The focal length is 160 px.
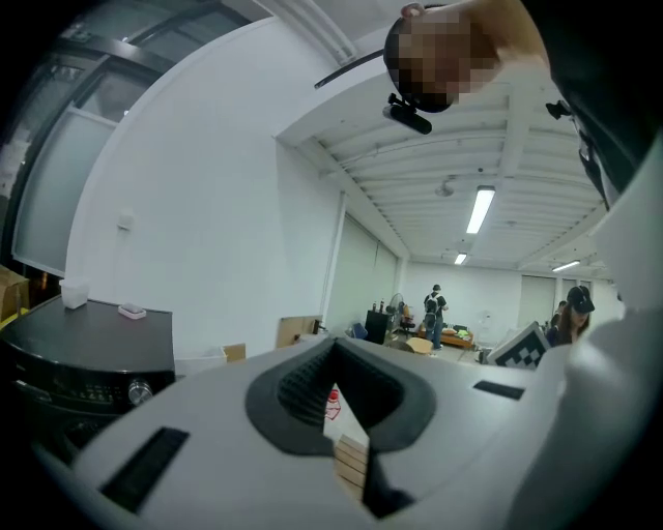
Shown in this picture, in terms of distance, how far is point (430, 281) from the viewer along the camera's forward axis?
4.74m

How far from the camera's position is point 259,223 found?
114.7 centimetres

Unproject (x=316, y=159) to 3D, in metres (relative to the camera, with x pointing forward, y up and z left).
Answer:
(1.498, 1.124, 0.209)

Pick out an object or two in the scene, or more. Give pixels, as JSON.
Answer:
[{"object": "washing machine", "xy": [83, 352]}]

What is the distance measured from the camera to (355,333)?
7.470 ft

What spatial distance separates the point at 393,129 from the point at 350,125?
392 millimetres

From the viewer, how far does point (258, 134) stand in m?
1.00

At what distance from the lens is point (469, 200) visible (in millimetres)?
1666

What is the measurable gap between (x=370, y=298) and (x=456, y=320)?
3223mm

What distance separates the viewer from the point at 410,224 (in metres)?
2.93

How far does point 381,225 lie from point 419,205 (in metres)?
0.92

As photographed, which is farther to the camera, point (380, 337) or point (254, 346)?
point (380, 337)

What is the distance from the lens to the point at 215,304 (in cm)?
91.6

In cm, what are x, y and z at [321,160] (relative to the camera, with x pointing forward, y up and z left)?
(153.1, 113.2, 15.5)

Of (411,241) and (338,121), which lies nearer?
(338,121)

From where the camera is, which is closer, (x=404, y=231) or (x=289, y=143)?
(x=289, y=143)

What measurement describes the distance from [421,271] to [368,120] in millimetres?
4960

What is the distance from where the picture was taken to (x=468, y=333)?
3615 mm
